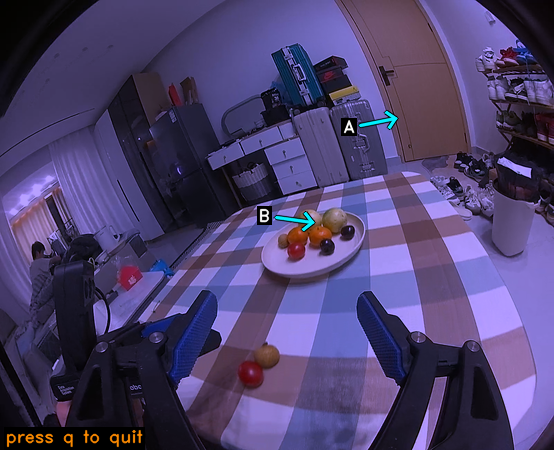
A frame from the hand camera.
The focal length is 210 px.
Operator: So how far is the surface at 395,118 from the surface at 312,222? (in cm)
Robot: 210.8
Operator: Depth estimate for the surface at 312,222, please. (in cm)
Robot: 42.5
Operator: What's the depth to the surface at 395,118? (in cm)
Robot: 175.4
